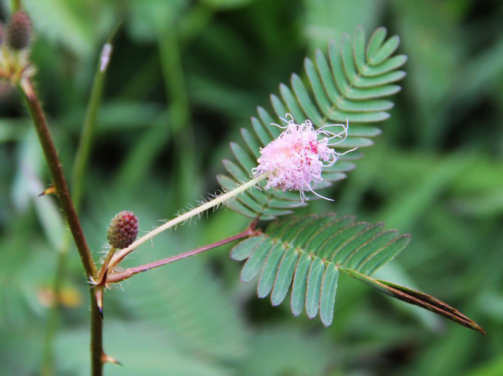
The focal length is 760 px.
The physical width of the green stem at 58,175 comes out to 0.2 cm.
At full length, the pale green peduncle at 185,217 measures close to 3.5 cm.
At full length, the reddish stem at 177,257 measures close to 3.0 cm.
The flower bud at 19,30 lies at roughly 13.7 cm from the camera.
